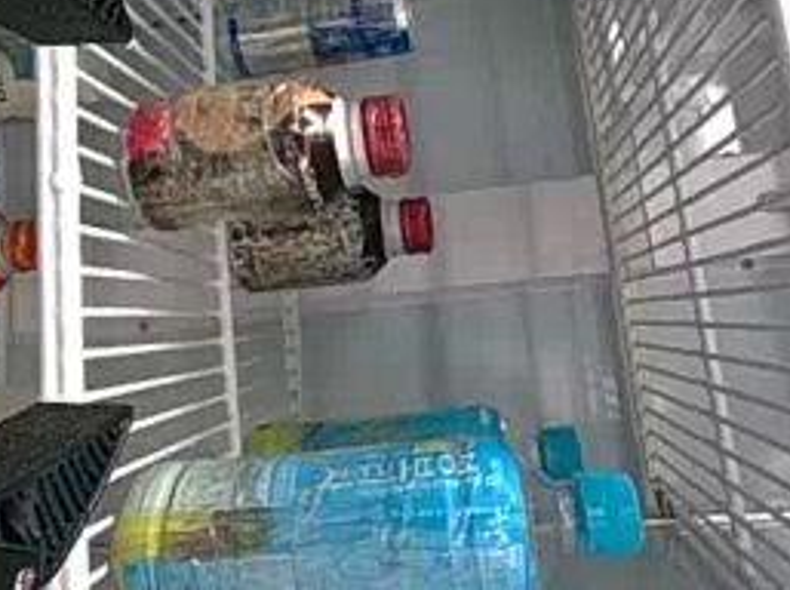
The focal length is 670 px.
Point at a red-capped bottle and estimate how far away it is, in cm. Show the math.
Position in the image: (321, 250)
Edges: (231, 270), (433, 214)
Size in the image = √((433 − 231)² + (270 − 214)²) = 210 px
Actual size ≈ 13.2 cm
Depth = focal length × actual size / size in the image = 670 × 13.2 / 210 = 42.1 cm
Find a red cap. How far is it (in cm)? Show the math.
Position in the image: (388, 139)
Edges: (381, 95), (392, 178)
Size in the image = √((392 − 381)² + (178 − 95)²) = 84 px
Actual size ≈ 3.9 cm
Depth = focal length × actual size / size in the image = 670 × 3.9 / 84 = 31.1 cm
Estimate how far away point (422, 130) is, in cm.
60.6
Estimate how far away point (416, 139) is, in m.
0.606
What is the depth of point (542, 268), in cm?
56.0
